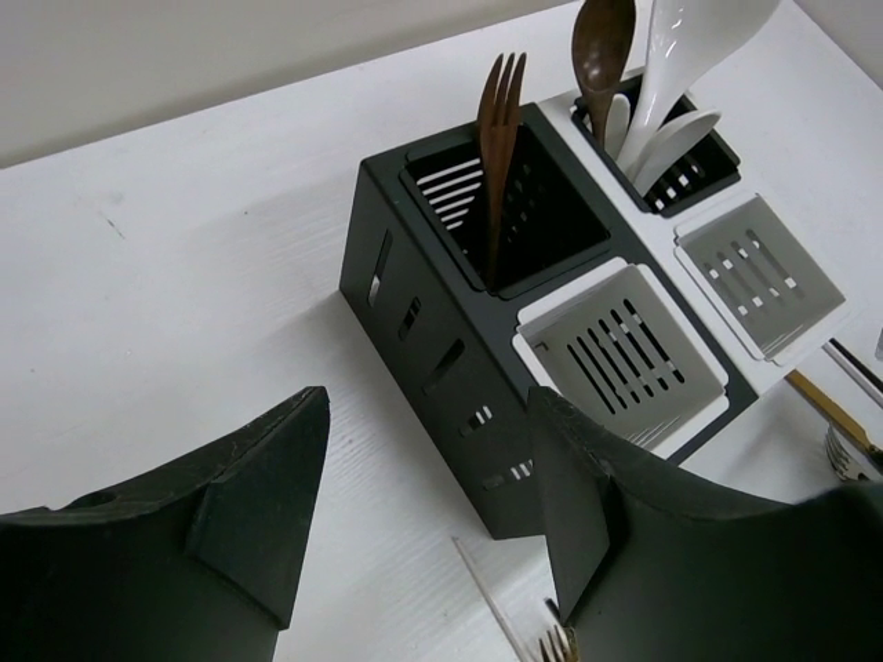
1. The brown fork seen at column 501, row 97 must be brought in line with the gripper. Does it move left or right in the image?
Left
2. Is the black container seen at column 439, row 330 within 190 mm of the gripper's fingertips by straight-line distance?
Yes
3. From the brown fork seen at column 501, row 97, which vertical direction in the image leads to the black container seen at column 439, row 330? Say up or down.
Down
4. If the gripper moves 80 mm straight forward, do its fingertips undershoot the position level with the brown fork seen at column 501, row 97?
Yes
